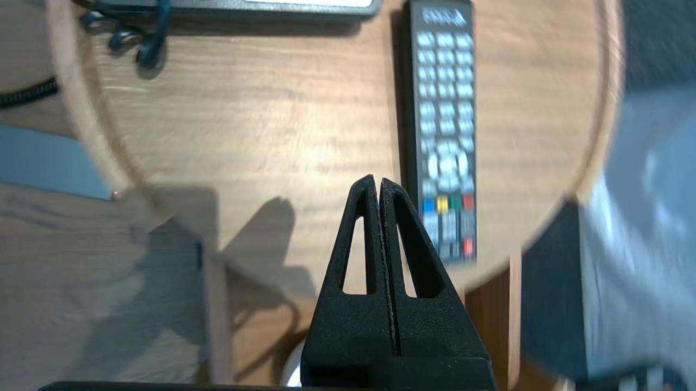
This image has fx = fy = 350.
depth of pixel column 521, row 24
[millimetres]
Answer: Roughly 300 millimetres
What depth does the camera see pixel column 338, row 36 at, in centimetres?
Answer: Roughly 23.8 centimetres
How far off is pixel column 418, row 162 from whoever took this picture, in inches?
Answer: Roughly 9.3 inches
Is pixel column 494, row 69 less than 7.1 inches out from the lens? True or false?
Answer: False
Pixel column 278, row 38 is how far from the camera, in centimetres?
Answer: Roughly 22.7 centimetres
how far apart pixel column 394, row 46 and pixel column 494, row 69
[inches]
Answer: Roughly 3.8 inches
